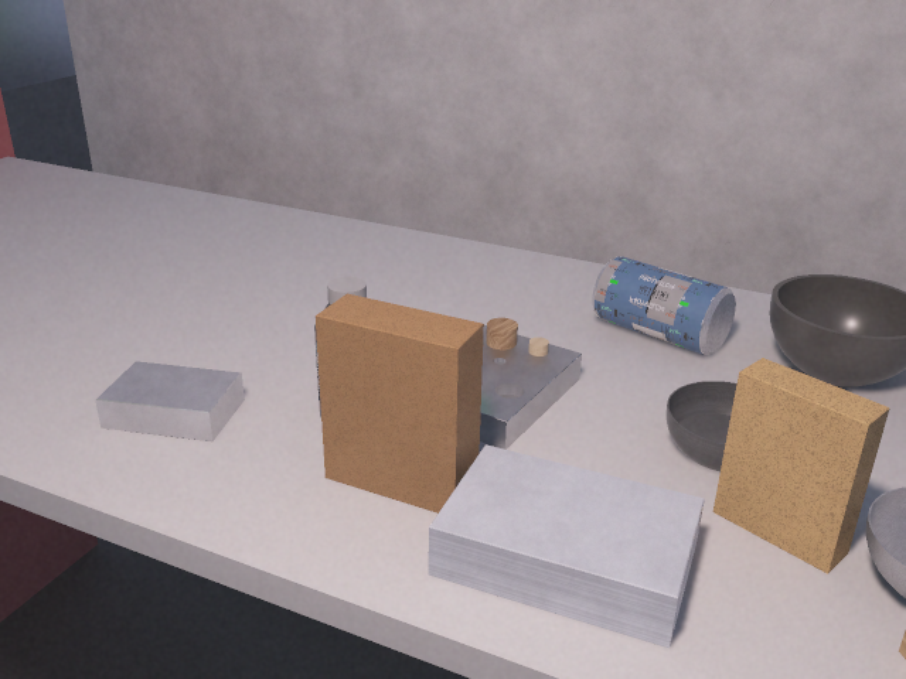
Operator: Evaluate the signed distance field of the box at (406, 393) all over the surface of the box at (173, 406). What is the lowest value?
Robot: 104 mm.
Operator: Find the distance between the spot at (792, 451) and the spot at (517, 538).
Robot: 184 mm.
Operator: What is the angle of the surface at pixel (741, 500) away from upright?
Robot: 0 degrees.
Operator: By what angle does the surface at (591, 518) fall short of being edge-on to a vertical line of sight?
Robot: 90 degrees.
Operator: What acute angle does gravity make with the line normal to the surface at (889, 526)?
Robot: 55 degrees.
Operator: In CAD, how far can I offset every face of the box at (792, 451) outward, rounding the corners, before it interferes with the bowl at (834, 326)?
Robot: 172 mm.
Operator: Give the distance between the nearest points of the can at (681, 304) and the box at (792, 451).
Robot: 196 mm.
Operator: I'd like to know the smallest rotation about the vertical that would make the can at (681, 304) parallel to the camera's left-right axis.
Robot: 40 degrees.
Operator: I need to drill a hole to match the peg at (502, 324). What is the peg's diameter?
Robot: 28 mm.
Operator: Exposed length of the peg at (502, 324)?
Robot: 18 mm.
